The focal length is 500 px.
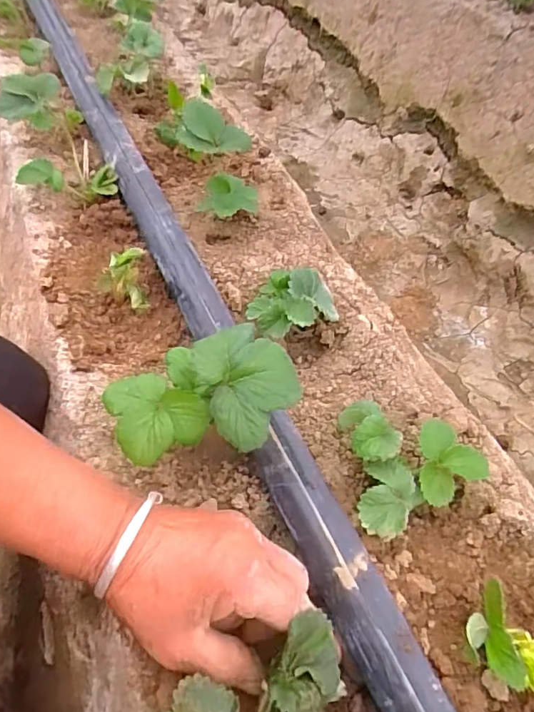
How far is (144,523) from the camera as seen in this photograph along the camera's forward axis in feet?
0.916

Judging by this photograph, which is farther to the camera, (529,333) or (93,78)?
(529,333)

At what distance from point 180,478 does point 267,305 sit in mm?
154

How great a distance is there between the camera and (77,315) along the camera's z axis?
1.456 ft

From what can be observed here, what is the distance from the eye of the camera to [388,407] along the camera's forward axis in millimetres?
404

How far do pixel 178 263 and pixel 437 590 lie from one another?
1.090 feet

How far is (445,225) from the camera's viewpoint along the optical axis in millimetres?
921

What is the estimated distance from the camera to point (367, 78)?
104.6cm

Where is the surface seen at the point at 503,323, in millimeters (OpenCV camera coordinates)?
(390, -53, 818)

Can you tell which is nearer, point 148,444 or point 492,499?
point 148,444

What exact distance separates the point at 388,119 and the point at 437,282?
38.0 cm

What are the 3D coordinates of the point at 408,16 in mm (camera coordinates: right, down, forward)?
(277, -664, 965)

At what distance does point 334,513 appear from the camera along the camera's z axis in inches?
12.71

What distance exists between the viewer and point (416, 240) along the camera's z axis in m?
0.928

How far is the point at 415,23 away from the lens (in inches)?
37.67

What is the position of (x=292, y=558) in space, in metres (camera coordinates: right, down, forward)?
(0.015, 0.120, 0.293)

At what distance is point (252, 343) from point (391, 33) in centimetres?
96.6

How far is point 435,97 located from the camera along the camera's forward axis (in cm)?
92.8

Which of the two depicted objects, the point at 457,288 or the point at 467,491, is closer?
the point at 467,491

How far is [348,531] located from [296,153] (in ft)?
3.099

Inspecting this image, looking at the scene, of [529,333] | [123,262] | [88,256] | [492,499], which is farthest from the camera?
[529,333]

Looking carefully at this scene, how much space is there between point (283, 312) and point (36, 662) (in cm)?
42.2

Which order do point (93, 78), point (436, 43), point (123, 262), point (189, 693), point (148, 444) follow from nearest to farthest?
point (189, 693), point (148, 444), point (123, 262), point (93, 78), point (436, 43)
